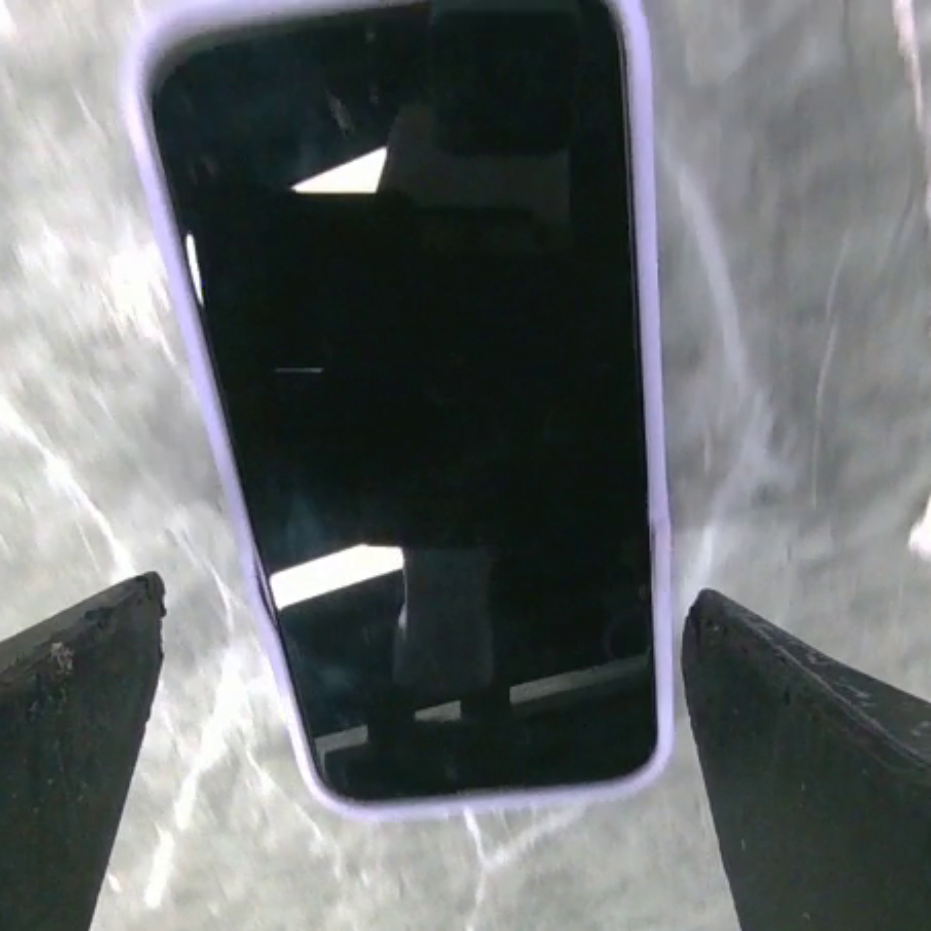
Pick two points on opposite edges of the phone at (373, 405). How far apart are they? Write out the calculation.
True size ≈ 8.0 cm
Opposite edges: (205, 413), (661, 394)
Size in the image = sqrt((661 - 205)^2 + (413 - 394)^2) = 456 px
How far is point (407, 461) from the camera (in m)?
0.156
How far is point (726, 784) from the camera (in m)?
0.125
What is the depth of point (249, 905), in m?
0.215
